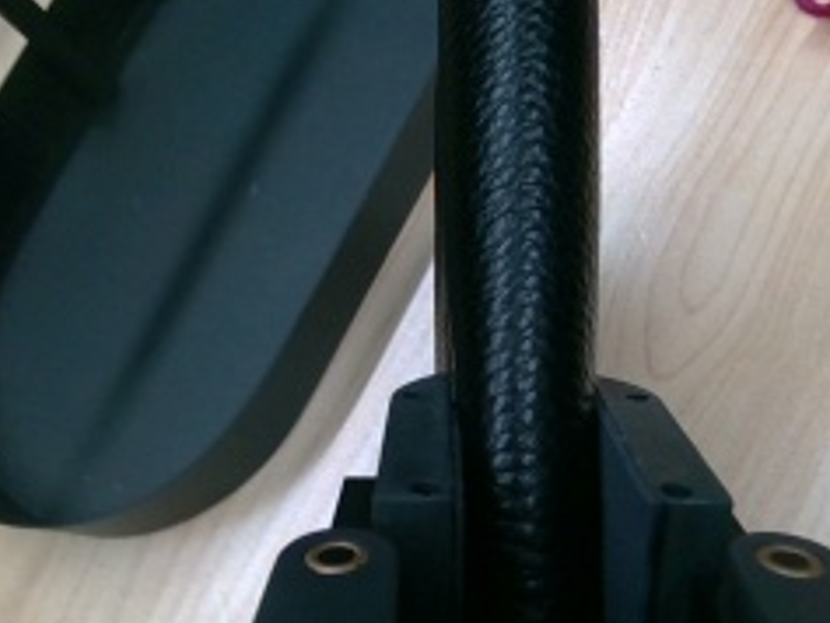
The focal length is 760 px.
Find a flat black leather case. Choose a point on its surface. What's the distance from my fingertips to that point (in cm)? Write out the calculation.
Where the fingertips would meet: at (510, 446), depth ~ 11.4 cm
Flat black leather case: at (520, 239), depth ~ 9.3 cm
Ahead = object depth - fingertip depth = 9.3 - 11.4 = -2.1 cm
Right of the fingertips ~ 0.0 cm
Down from the fingertips ~ -2.7 cm
Total distance = sqrt(ahead**2 + right**2 + down**2) = sqrt((-2.1)**2 + 0.0**2 + (-2.7)**2) = 3.4 cm
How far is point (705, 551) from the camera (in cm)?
7.7
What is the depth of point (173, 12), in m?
0.296
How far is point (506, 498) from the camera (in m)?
0.092
